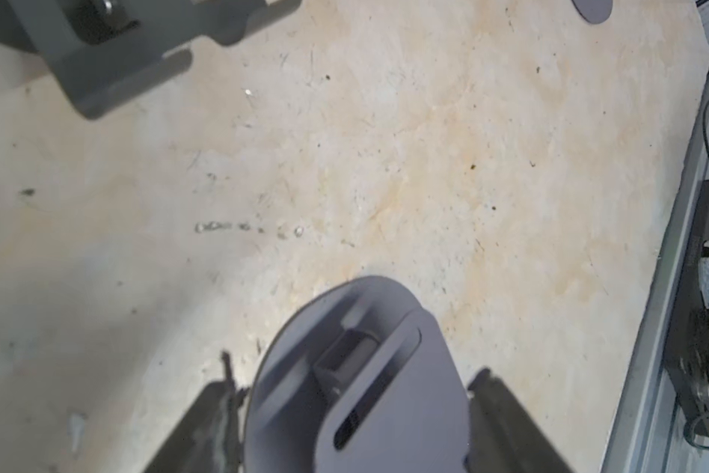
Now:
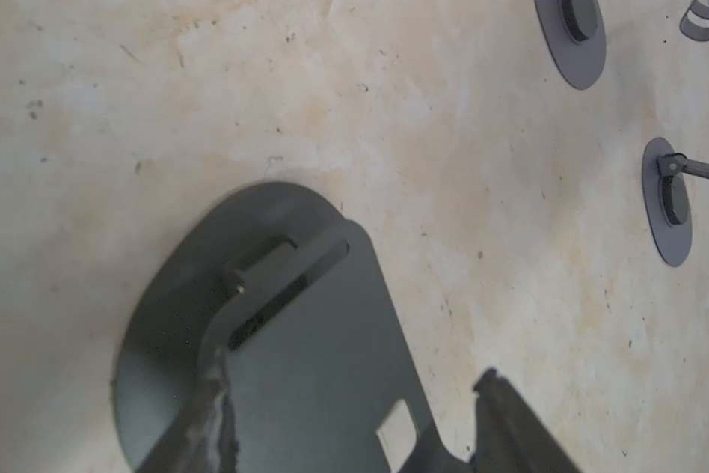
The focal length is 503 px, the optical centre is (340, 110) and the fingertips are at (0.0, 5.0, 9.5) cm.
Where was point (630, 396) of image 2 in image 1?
[537, 116]
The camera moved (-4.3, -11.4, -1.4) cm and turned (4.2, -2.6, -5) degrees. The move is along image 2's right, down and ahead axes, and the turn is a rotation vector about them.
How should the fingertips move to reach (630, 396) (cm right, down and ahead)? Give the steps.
Match in image 1: (537, 116)
Lens distortion: small, but non-square pixels can throw off triangulation
Depth by eye: about 27.6 cm
Right of the camera: about 15.8 cm
Down from the camera: about 14.6 cm
Offset = (right, down, depth) - fingertips = (15.8, 14.6, 27.6) - (0.0, 5.0, 9.5) = (15.8, 9.6, 18.1) cm
If I closed now, would that point be between the fingertips? no
